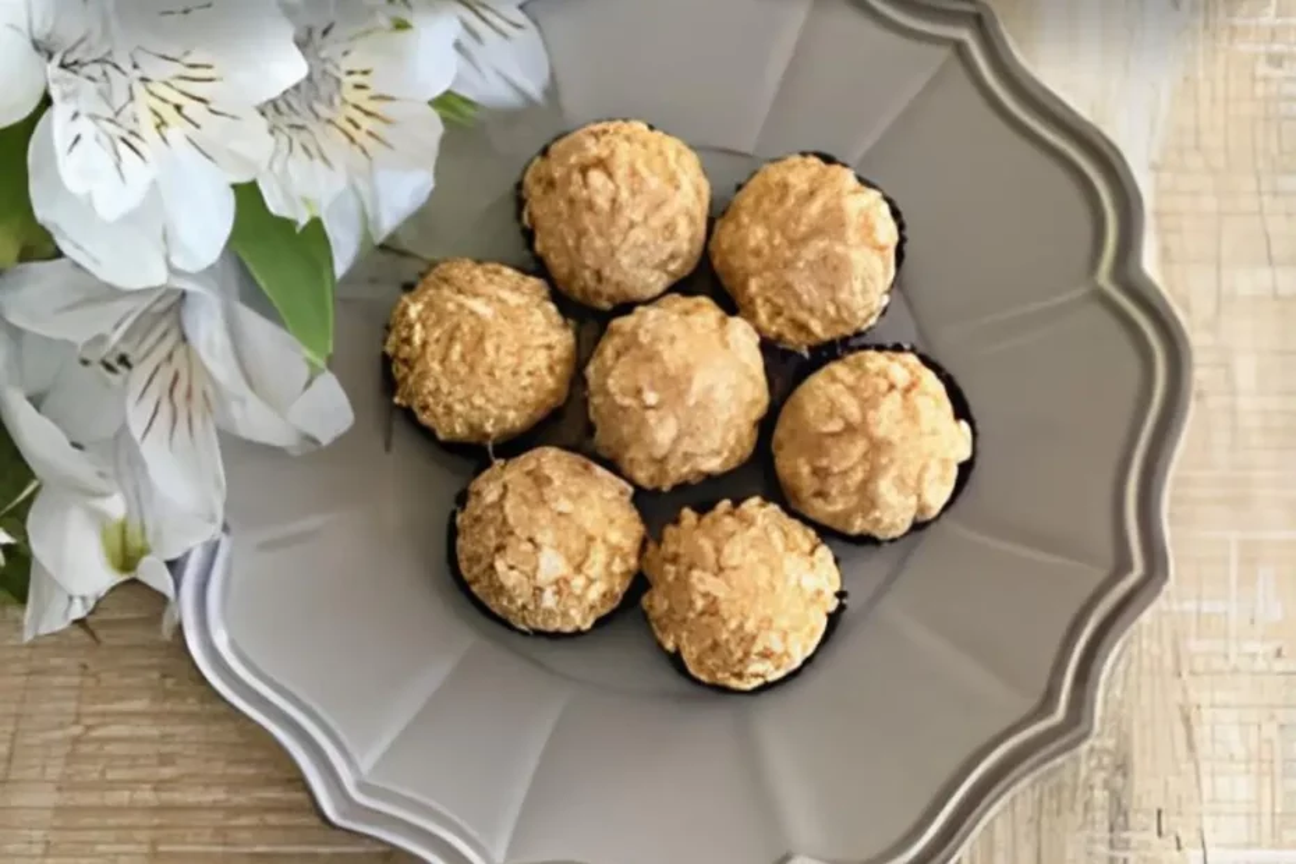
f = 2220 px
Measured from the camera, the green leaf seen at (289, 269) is 38.2 centimetres away.
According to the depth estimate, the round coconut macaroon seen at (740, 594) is 42.0 centimetres from the camera.
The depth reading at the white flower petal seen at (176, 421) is 38.7 centimetres.
